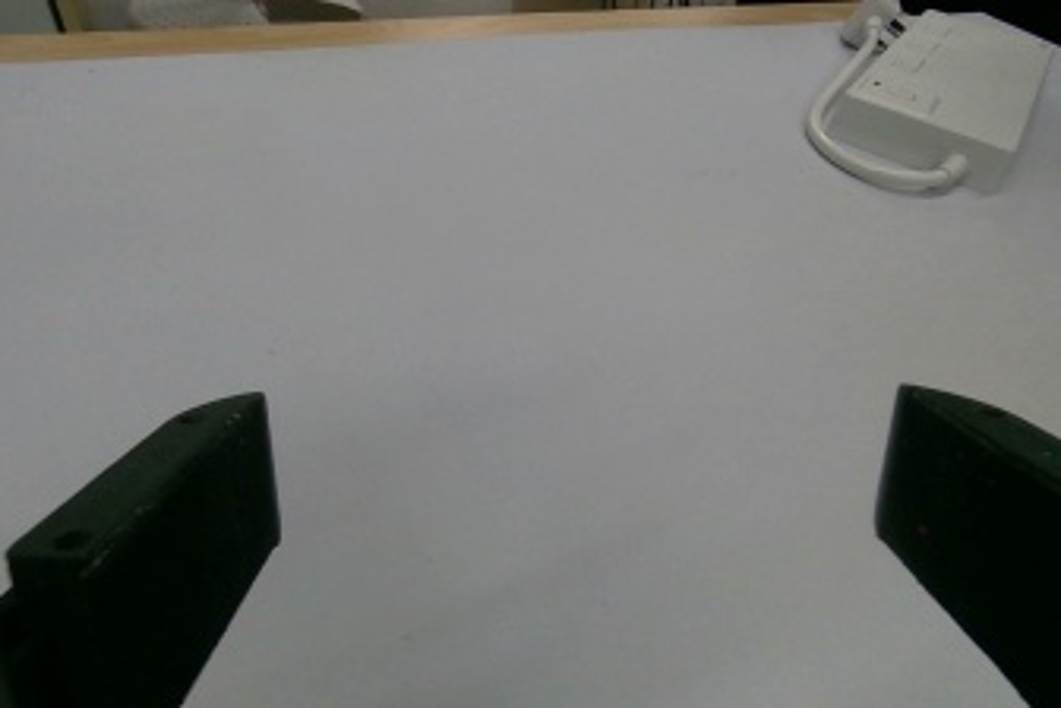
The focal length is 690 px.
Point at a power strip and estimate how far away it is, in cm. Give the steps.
Position in the image: (939, 102)
Opposite edges: (871, 68), (1026, 120)
Span in pixels = sqrt((1026 - 871)^2 + (120 - 68)^2) = 163 px
Physical span: about 8.2 cm
Distance from the camera = focal length * physical span / span in pixels = 690 * 8.2 / 163 = 34.7 cm
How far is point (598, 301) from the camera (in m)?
0.249
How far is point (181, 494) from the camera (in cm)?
7.1
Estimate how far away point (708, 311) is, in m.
0.252
